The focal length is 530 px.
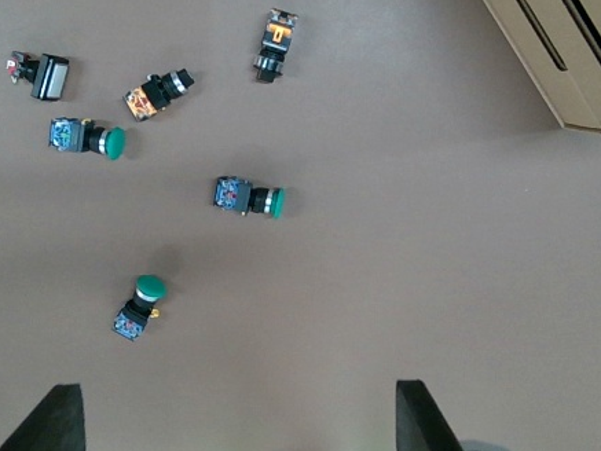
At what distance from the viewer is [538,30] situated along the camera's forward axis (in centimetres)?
51.8

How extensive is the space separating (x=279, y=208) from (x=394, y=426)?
340mm

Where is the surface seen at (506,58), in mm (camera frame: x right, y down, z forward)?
(233, -189, 601)

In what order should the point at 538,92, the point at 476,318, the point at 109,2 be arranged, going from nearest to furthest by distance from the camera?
1. the point at 109,2
2. the point at 538,92
3. the point at 476,318

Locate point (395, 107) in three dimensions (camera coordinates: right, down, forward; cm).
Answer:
(10.9, -13.6, 61.4)

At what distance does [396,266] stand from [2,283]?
49.8 centimetres

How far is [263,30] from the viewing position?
0.587 meters

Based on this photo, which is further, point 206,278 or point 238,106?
point 206,278

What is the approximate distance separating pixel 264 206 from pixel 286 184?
4.2 cm

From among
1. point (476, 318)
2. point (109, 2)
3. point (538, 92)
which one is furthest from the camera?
point (476, 318)

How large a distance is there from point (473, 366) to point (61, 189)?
1.852ft

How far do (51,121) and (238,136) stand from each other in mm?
213

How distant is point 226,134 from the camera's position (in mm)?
617

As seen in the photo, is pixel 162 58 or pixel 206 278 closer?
pixel 162 58

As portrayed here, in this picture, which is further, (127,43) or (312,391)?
(312,391)

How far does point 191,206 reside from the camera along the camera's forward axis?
639 millimetres

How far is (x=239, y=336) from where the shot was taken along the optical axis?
68.6cm

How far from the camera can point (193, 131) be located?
615 millimetres

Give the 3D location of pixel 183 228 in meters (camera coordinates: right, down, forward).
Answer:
(-0.143, 0.004, 0.646)

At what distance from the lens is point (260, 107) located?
24.01 inches

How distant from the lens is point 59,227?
64.2 centimetres

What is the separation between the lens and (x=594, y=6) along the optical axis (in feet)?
1.352

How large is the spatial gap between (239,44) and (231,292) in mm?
299
